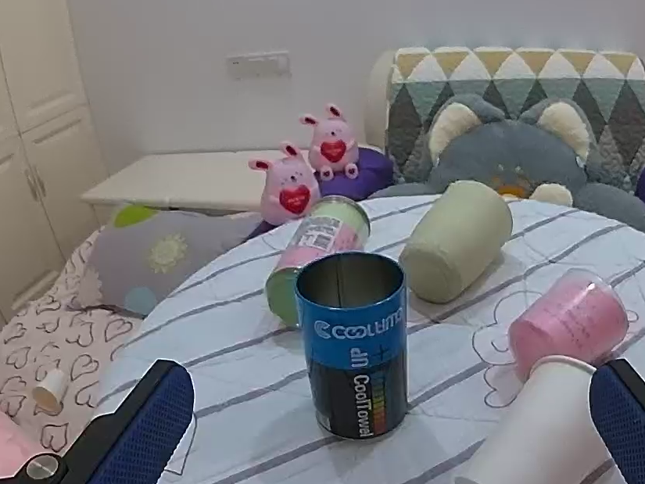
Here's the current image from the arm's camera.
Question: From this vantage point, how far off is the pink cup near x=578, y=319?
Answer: Approximately 29.2 centimeters

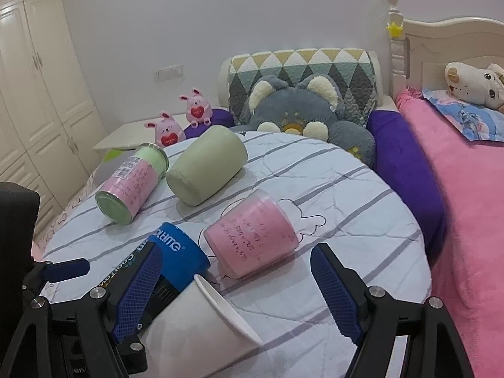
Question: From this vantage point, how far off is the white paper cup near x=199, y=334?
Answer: Approximately 11.7 centimeters

